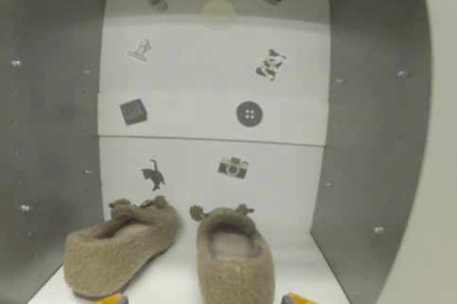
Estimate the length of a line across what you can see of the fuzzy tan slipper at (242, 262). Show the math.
True size ≈ 6.1 cm
Edge pixels: (198, 268), (271, 259)
Size in the image = sqrt((271 - 198)^2 + (268 - 259)^2) = 74 px
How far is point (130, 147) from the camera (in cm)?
45.1
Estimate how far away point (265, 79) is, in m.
0.414
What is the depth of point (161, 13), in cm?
39.6
